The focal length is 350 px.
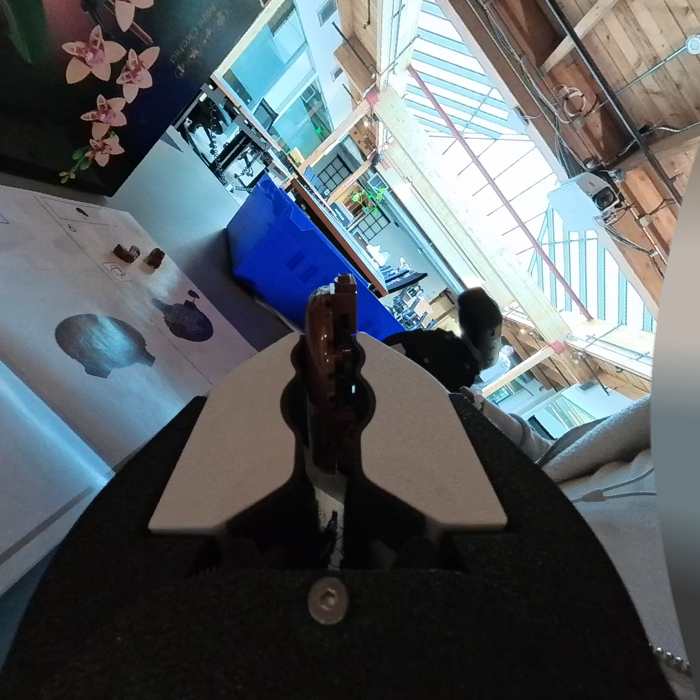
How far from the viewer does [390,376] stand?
0.334 ft

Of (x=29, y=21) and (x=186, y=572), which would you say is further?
(x=29, y=21)

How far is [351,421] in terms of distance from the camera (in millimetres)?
120

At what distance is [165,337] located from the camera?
0.229m

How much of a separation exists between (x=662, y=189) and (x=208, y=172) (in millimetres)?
4541

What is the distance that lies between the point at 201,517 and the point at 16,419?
112 mm

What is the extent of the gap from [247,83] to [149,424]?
6.069 m

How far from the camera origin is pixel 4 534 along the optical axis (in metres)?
0.097

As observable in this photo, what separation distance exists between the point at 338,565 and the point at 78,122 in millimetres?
325

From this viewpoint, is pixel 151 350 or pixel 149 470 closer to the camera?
pixel 149 470

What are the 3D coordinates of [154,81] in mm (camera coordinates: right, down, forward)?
(-132, -179, 231)

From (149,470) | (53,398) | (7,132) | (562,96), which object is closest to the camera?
(149,470)

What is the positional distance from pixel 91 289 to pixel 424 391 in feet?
0.686

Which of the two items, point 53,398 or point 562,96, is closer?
point 53,398

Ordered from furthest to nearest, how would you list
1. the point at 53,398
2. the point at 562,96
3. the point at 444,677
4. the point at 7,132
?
the point at 562,96
the point at 7,132
the point at 53,398
the point at 444,677

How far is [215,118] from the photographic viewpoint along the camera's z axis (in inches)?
124.39

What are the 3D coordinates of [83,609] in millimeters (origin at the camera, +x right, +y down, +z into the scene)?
(-41, 40, 49)

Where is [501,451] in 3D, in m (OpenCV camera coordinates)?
(0.034, 0.023, 0.079)

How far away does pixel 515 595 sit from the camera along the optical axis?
5.4 cm

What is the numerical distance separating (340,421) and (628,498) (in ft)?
0.821

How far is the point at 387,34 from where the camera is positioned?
4988mm

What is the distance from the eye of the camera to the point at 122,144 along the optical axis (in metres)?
0.253

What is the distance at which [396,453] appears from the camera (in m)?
0.077
